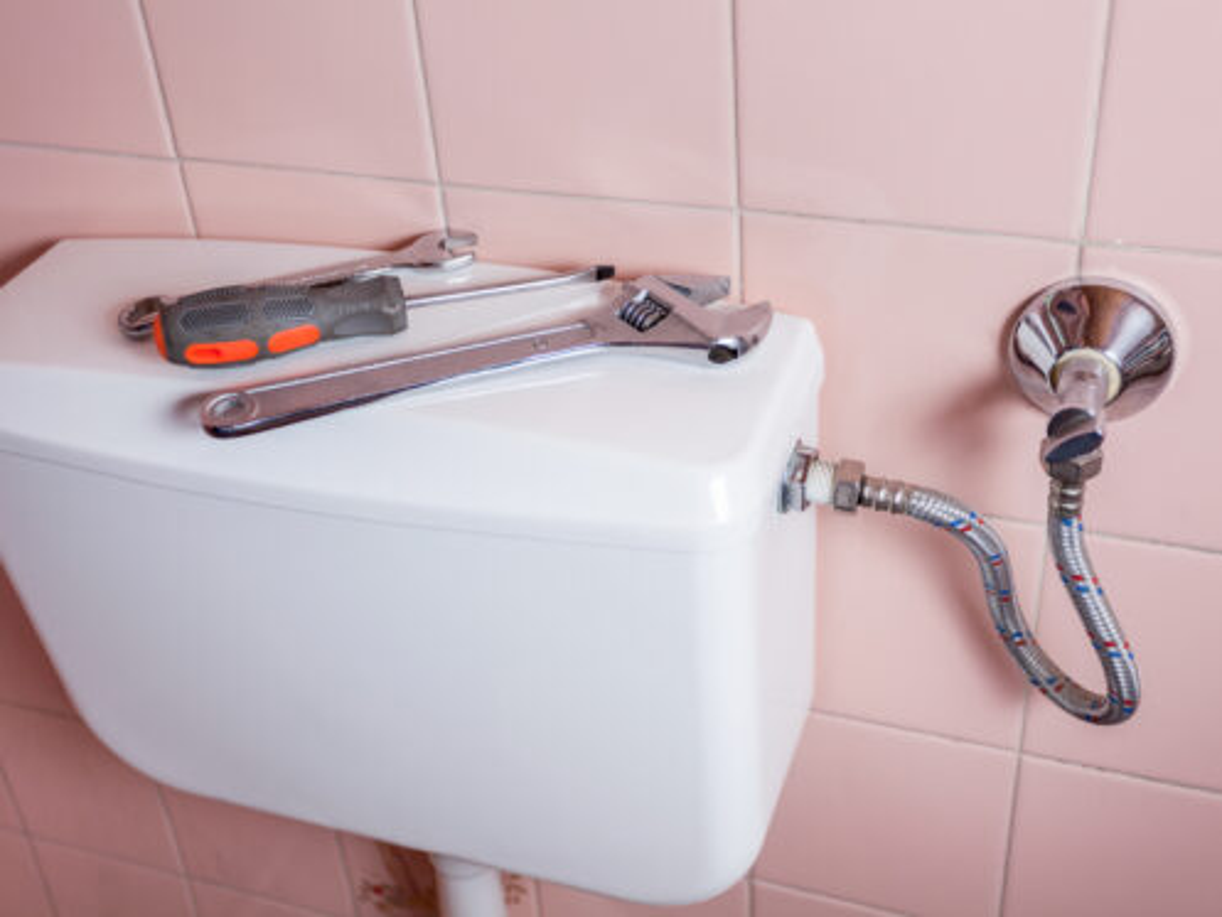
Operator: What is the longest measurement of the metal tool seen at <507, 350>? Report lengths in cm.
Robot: approximately 23.0cm
